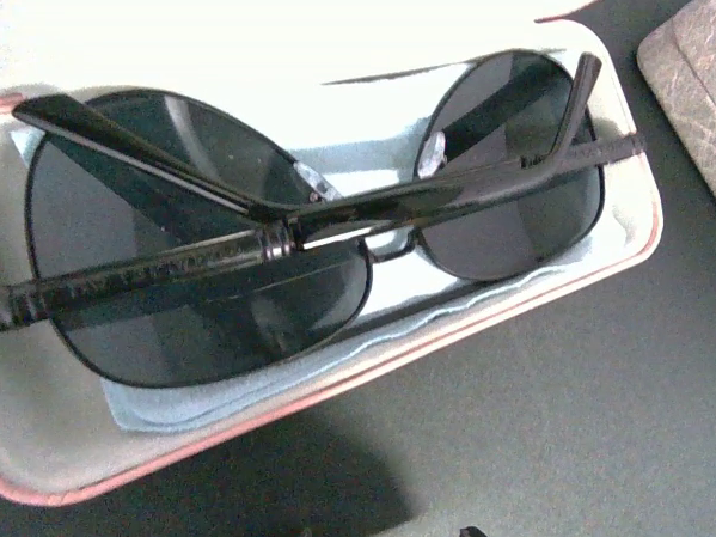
**What's the distance to the point at [690, 147] from the camera position, in centimeters? Digits only.**
16.2

**Give me the range from the camera to the point at [250, 162]. I need it in centimeters. Digits only.**
10.3

**Estimate the distance from the camera to the point at [292, 215]. I need it in centimeters. Digits only.**
9.1

**Please tell me the depth of the point at [661, 291] as seen from the camera. I need it in centimeters. Digits only.**
15.5

**Tell me how far into the scene the point at [282, 166] sits, measured from the camera. I need it in centimeters. Digits only.**
10.5

**i need the depth for the point at [96, 120]
I need it in centimeters. Digits only.**
8.7

**Can you tell how far the point at [218, 374] is from the camera, in centimeters? Digits only.**
9.9

**What's the spatial distance between the point at [96, 120] and the point at [250, 162], in centimeters? Digits only.**
2.7

